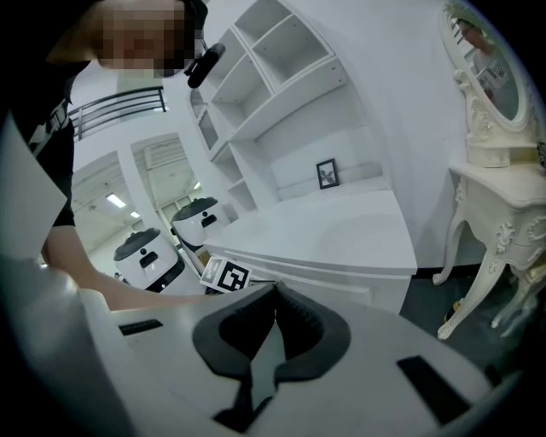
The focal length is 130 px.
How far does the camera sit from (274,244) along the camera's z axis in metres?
0.41

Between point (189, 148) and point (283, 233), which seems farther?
point (189, 148)

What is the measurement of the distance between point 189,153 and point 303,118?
1812mm

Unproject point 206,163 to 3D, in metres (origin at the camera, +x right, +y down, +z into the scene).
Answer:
(-0.878, -0.713, 1.459)

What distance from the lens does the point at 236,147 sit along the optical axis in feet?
2.51

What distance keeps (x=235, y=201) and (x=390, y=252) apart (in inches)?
41.04

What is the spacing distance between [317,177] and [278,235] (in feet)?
1.62

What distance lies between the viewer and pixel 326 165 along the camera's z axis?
27.22 inches

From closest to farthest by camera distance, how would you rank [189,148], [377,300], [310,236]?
[377,300] < [310,236] < [189,148]

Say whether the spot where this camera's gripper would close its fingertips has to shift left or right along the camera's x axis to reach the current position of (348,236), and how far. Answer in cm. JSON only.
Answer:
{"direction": "right", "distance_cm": 18.3}

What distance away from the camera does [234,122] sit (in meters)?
0.76

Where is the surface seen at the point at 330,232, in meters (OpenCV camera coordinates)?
(0.151, 0.036, 0.336)

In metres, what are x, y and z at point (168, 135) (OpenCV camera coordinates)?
(-1.740, -1.375, 1.532)

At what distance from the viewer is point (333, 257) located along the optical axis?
24.8 centimetres

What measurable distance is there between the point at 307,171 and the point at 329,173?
15.2 cm

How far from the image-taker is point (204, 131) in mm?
809

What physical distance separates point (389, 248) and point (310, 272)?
0.559 feet

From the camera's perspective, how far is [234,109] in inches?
29.73

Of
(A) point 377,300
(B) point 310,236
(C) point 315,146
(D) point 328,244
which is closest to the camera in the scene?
(A) point 377,300

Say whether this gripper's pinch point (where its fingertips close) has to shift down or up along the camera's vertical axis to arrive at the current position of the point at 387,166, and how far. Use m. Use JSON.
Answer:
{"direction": "up", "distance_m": 0.245}

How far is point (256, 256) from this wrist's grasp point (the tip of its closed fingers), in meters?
0.31

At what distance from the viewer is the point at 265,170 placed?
922 millimetres

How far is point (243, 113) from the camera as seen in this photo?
2.647ft

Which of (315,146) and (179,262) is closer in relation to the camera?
(315,146)

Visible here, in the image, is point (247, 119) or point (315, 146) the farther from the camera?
point (315, 146)

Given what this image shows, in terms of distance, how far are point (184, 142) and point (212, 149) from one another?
1389mm

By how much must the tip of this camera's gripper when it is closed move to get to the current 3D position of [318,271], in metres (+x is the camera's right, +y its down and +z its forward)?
(0.099, 0.058, 0.149)
